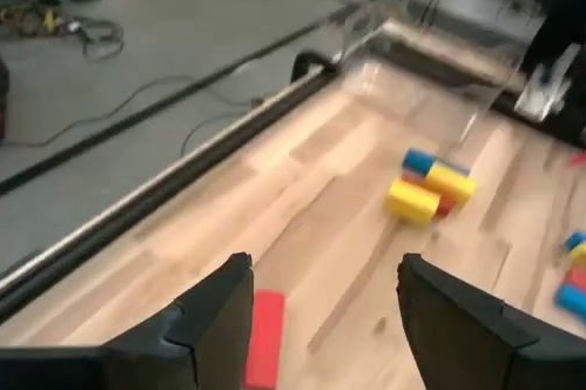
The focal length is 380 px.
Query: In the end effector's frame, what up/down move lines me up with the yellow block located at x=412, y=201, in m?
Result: The TCP, moving up or down in the gripper frame to center on the yellow block located at x=412, y=201, needs to go 0.099 m down.
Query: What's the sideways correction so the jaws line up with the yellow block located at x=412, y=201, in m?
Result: Roughly 0.134 m to the right for the yellow block located at x=412, y=201.
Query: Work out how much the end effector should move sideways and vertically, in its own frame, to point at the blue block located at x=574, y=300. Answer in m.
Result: The in-plane displacement from the gripper axis to the blue block located at x=574, y=300 amounts to 0.299 m to the right and 0.185 m down.
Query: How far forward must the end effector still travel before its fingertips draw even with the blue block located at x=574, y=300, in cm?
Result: The blue block located at x=574, y=300 is 25.6 cm ahead.
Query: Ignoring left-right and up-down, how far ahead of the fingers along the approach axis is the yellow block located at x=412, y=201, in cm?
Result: About 33.6 cm along the axis.
